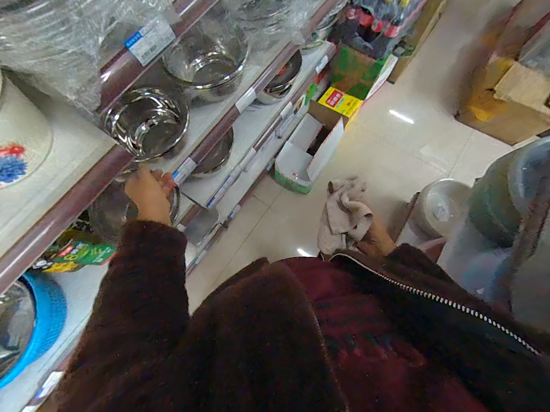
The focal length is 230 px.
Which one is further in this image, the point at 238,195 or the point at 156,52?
the point at 238,195

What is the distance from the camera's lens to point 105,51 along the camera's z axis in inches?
12.81

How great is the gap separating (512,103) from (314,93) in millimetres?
1119

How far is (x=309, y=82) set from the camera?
1224 mm

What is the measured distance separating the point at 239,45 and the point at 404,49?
1257mm

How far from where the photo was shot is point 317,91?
1.409 m

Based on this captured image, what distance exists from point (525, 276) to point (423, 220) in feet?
2.035

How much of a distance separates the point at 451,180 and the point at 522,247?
0.539 metres

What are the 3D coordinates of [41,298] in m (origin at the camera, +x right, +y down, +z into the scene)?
(-0.618, 0.246, 0.612)

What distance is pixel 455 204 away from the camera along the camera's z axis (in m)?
1.129

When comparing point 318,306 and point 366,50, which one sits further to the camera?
point 366,50

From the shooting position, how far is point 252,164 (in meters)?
1.274

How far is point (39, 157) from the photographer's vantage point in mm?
407

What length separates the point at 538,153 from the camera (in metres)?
0.731

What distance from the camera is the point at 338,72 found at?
1280 millimetres

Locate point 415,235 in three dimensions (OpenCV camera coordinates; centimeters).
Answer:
(72.2, 15.3, 118.6)

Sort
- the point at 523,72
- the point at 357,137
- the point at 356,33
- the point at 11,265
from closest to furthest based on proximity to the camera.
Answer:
1. the point at 11,265
2. the point at 356,33
3. the point at 523,72
4. the point at 357,137

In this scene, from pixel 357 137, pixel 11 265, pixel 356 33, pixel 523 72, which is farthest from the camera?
pixel 357 137

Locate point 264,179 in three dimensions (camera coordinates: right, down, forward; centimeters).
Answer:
(-6.2, -15.3, 134.7)

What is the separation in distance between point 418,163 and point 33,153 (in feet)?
6.176

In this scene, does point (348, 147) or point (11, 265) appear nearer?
point (11, 265)

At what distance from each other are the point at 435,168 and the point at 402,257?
4.640 feet

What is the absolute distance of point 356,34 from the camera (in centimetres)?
108.2
